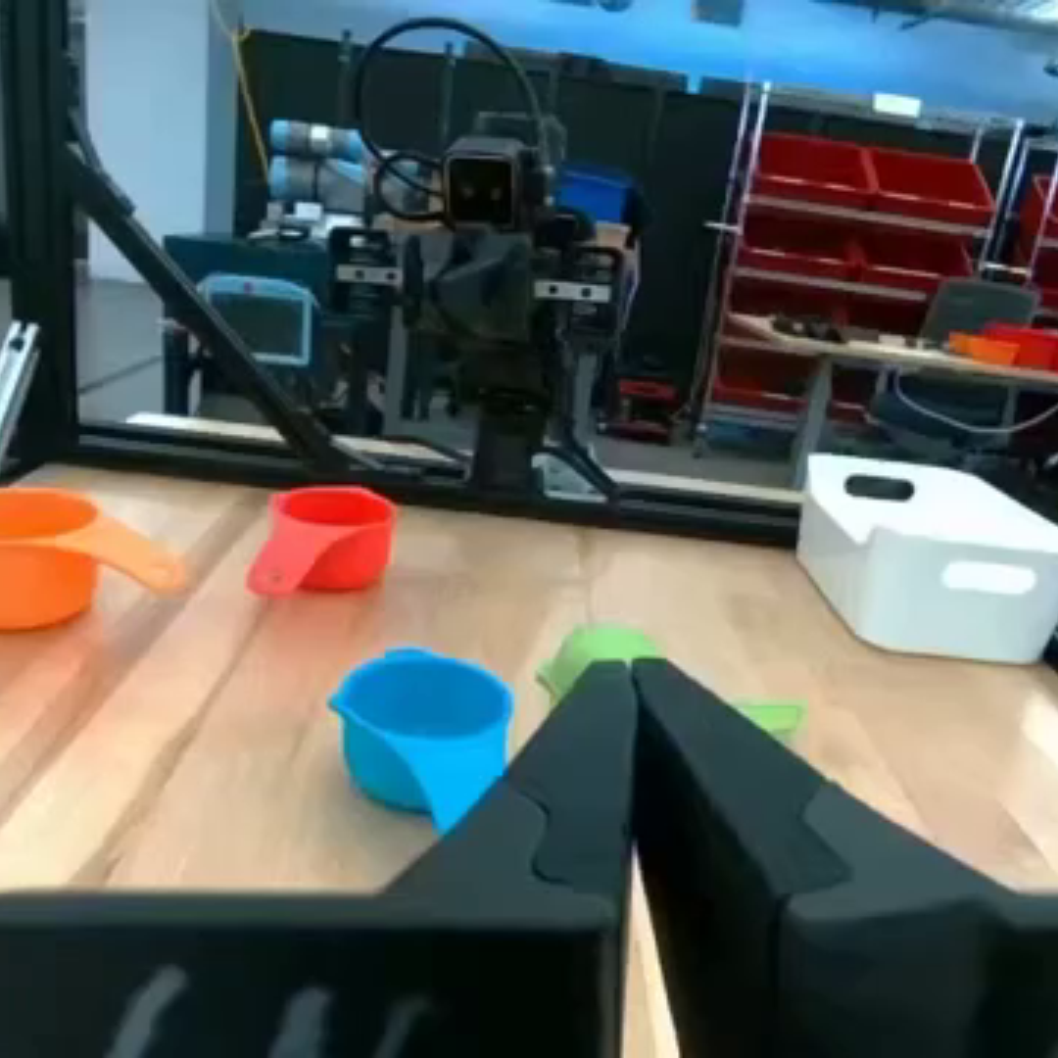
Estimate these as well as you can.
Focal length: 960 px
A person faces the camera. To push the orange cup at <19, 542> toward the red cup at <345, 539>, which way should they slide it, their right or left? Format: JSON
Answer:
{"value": "left"}
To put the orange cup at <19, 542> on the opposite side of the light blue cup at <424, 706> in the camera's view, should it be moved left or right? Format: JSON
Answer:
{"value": "right"}
